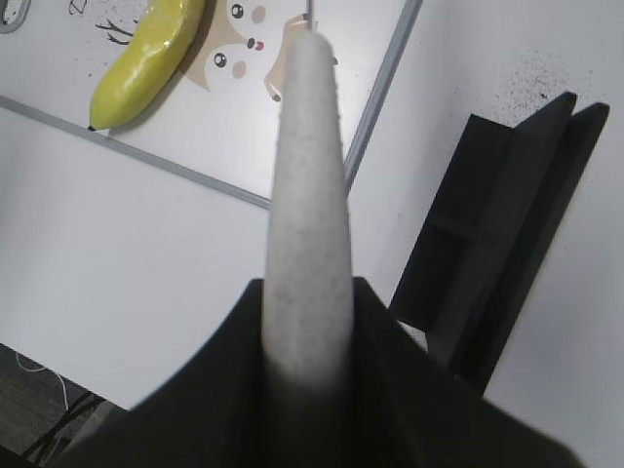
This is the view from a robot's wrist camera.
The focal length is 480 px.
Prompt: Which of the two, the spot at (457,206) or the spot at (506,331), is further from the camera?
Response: The spot at (457,206).

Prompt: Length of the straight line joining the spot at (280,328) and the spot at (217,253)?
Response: 30.1 cm.

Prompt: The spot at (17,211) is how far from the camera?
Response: 41.2 cm.

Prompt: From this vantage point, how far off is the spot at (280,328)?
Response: 8.7 cm.

